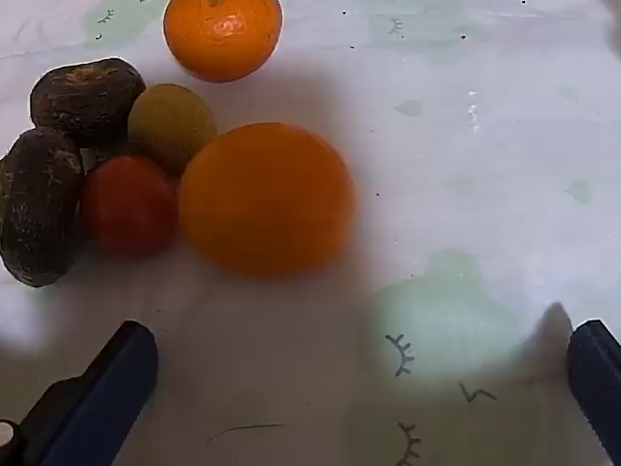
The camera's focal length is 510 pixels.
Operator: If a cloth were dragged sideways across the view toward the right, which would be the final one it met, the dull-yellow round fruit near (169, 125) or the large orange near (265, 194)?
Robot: The large orange.
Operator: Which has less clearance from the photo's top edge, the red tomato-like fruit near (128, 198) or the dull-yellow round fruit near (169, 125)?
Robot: The dull-yellow round fruit.
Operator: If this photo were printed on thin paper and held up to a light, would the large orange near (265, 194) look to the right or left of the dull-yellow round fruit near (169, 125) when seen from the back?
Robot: Left.
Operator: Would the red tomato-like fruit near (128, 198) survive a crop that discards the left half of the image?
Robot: No.
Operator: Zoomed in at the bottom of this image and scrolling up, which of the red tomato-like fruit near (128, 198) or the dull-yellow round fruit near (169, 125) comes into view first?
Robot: The red tomato-like fruit.
